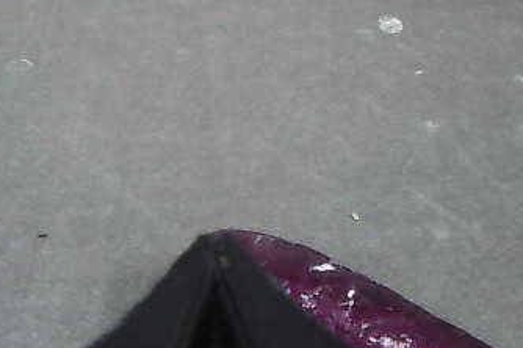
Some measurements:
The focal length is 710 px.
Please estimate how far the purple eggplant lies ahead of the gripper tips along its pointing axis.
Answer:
About 65 millimetres.
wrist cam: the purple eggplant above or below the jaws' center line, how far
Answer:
Down by 63 millimetres.
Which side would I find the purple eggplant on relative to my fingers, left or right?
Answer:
Right.
